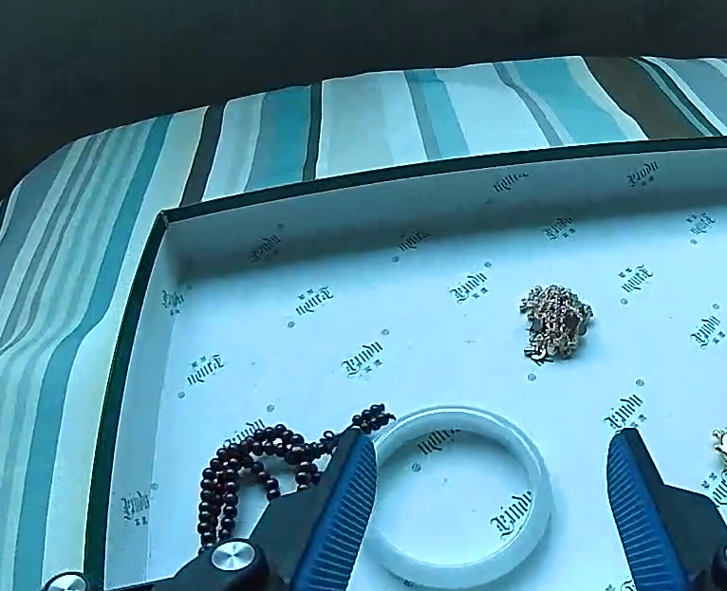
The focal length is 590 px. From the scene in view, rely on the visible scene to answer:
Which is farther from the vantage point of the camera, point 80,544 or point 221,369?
point 221,369

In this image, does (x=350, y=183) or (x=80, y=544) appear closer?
(x=80, y=544)

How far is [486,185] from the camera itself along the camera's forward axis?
0.926 feet

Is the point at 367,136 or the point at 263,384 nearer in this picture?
the point at 263,384

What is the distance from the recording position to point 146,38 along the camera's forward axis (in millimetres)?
626

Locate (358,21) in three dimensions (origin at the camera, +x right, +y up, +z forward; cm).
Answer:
(-1.8, 32.1, 63.6)

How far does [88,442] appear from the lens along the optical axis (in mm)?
244

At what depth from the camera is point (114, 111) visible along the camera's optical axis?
0.691 metres

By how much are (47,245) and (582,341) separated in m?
0.361

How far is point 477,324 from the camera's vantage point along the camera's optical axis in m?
0.249

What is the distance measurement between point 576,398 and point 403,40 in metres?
0.563

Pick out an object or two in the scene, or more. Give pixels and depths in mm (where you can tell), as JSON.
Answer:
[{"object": "white bangle", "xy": [460, 510]}, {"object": "white printed tray", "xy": [459, 172], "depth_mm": 278}, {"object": "dark bead bracelet", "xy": [251, 475]}]

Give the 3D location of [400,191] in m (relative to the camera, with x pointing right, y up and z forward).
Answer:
(0.018, 0.051, 0.283)

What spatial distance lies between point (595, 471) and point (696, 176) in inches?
7.19

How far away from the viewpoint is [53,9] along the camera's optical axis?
0.577 m

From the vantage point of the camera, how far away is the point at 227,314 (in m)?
0.279

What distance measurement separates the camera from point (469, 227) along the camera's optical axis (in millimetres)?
291
